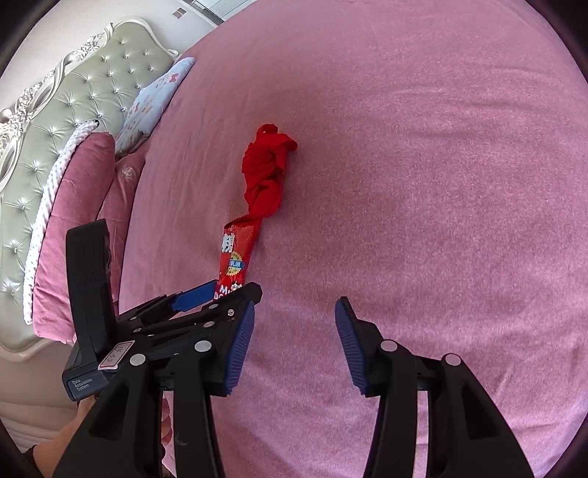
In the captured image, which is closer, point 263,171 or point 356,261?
point 356,261

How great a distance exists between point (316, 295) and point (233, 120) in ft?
0.983

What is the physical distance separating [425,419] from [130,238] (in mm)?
684

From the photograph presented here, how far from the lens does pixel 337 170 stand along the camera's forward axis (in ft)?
0.617

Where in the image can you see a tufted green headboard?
(73, 103)

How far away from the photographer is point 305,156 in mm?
211

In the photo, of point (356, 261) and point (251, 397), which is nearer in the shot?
point (356, 261)

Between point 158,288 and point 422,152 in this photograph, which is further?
point 158,288

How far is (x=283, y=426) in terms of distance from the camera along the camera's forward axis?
6.44 inches

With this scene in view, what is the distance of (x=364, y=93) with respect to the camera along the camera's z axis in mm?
185

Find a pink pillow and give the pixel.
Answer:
(75,193)

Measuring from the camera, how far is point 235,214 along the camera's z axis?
0.257m

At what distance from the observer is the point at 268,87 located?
0.281 metres

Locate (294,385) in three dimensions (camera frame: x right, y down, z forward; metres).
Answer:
(0.001, 0.120, 0.169)

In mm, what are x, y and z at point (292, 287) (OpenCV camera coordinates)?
(0, 35, 191)

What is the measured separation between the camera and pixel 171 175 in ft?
1.324

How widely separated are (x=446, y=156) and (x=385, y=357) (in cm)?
15.2

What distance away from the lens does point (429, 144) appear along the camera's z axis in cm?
14.3

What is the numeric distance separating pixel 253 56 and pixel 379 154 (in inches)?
16.27

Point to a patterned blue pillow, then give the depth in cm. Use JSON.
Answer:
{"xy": [154, 99], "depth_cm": 64.0}
